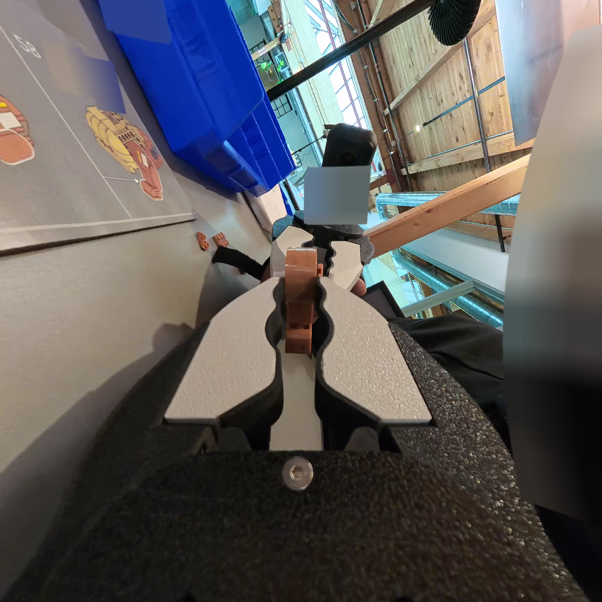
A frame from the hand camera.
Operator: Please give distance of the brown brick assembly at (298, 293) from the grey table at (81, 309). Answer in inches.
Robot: It comes to 3.7 inches.
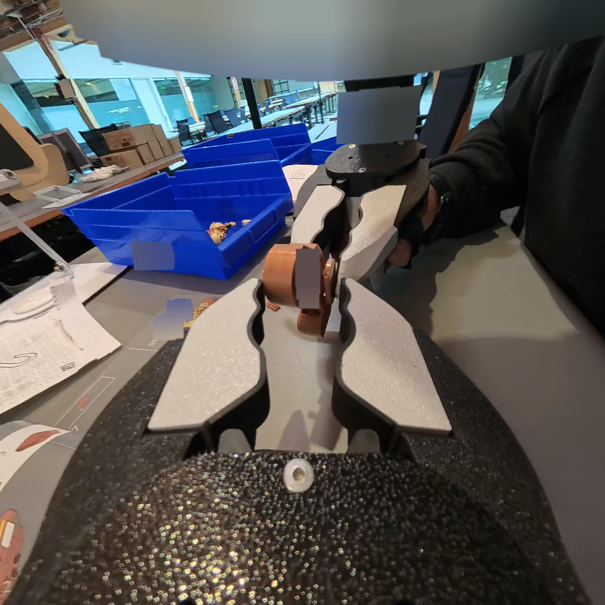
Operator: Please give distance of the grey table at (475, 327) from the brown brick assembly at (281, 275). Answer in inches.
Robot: It comes to 7.6 inches.
